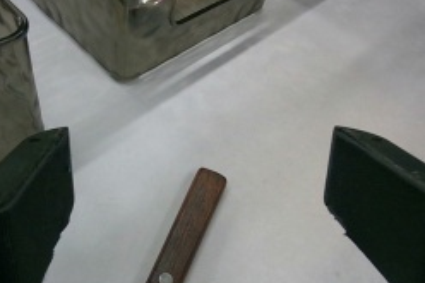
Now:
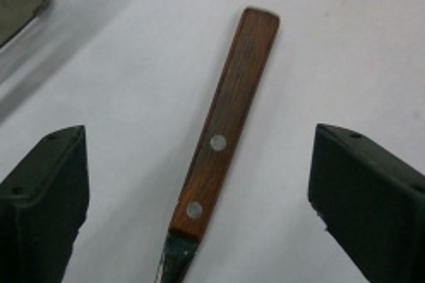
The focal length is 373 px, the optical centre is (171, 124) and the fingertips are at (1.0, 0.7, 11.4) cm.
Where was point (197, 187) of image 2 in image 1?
out of view
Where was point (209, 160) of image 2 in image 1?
out of view
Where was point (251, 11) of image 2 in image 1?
[204, 170]
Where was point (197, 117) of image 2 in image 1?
[150, 256]
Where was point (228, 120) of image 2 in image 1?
[177, 260]
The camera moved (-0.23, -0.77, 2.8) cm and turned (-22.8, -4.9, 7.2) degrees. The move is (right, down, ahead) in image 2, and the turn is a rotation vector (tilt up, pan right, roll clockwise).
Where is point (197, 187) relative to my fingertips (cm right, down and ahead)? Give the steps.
Same point in image 1: out of view, so can't triangulate
Depth ~ 13.8 cm
Right of the camera = (x - centre x) * depth / focal length = (197 - 171) * 13.8 / 373 = 1.0 cm
Down from the camera = (y - centre y) * depth / focal length = (187 - 124) * 13.8 / 373 = 2.3 cm
Offset = (right, down, depth) - fingertips = (1.0, 2.3, 13.8) - (1.0, 0.7, 11.4) = (0.0, 1.6, 2.4) cm
Between the fingers? no
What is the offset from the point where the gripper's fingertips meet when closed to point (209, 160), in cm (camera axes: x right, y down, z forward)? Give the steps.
Same point in image 1: out of view, so can't triangulate
Depth ~ 14.0 cm
Right of the camera = (x - centre x) * depth / focal length = (209 - 171) * 14.0 / 373 = 1.4 cm
Down from the camera = (y - centre y) * depth / focal length = (160 - 124) * 14.0 / 373 = 1.4 cm
Offset = (right, down, depth) - fingertips = (1.4, 1.4, 14.0) - (1.0, 0.7, 11.4) = (0.4, 0.7, 2.6) cm
Between the fingers? no
